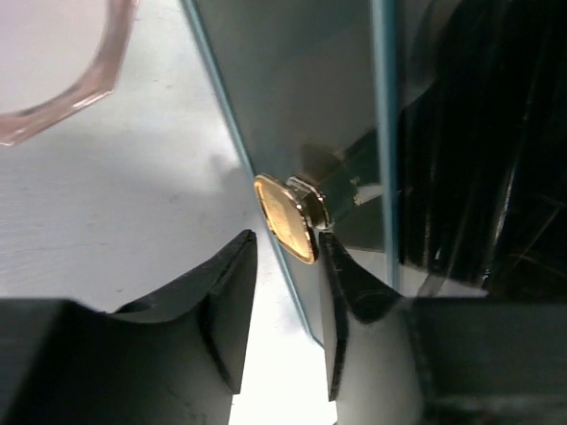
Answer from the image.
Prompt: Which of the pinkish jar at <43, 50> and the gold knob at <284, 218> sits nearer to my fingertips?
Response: the gold knob

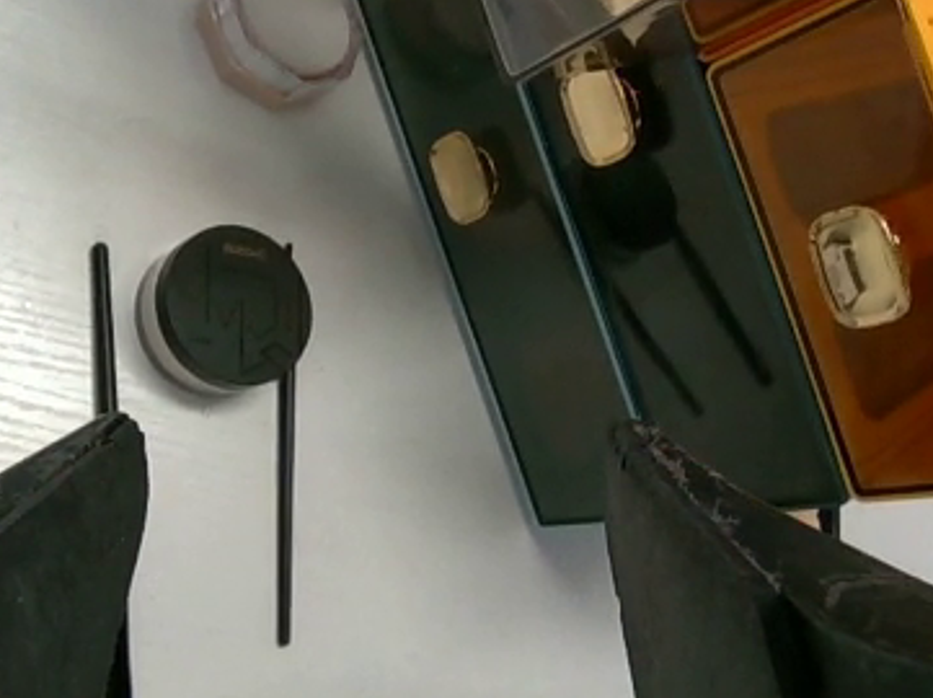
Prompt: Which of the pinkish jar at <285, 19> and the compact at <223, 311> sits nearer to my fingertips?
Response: the compact

